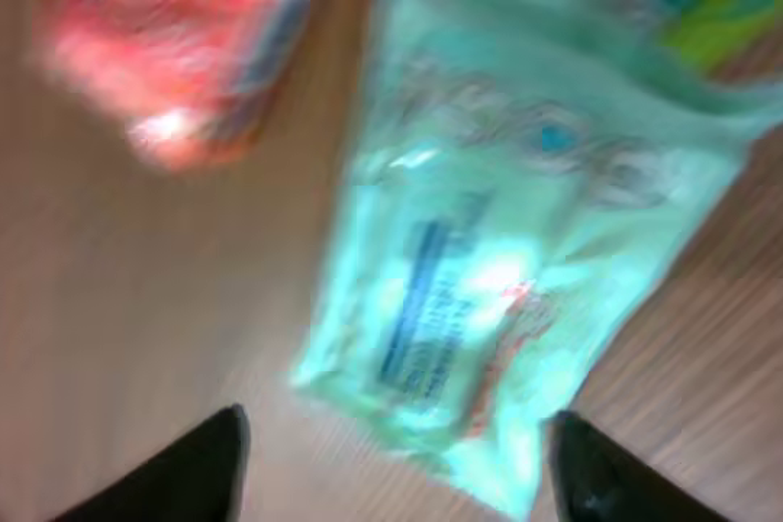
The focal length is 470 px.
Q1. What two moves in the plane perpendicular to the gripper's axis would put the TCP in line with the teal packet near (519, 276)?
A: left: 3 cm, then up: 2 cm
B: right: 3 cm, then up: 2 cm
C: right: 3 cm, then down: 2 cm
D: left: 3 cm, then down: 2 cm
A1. B

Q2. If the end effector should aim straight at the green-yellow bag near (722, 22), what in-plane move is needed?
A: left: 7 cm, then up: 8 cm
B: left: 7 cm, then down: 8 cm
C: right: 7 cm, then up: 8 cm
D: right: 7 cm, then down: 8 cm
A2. C

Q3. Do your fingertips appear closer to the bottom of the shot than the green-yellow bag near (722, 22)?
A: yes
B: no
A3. A

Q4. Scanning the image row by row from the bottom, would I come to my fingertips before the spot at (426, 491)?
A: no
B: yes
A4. A

